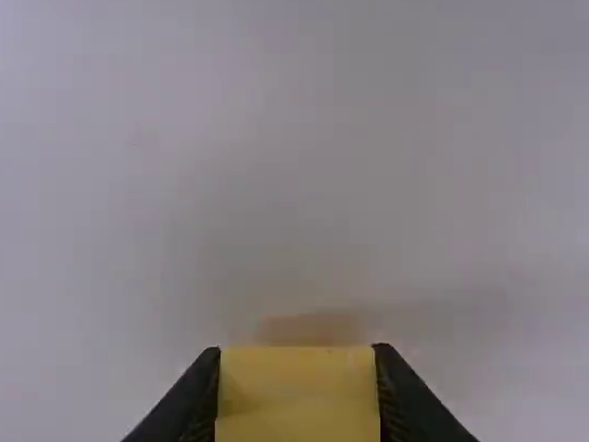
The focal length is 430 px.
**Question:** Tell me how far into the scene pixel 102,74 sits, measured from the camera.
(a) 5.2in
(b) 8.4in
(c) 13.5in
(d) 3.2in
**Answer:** d

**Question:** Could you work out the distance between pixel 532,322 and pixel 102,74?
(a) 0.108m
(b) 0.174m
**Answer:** a

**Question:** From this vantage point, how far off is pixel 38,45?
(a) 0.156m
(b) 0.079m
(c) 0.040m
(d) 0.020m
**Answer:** b

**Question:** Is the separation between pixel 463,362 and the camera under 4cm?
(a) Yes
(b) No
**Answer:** b

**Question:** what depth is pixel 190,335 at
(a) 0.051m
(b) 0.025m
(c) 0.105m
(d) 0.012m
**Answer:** c

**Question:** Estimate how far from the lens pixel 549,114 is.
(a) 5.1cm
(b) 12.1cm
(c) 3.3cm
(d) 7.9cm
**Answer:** d

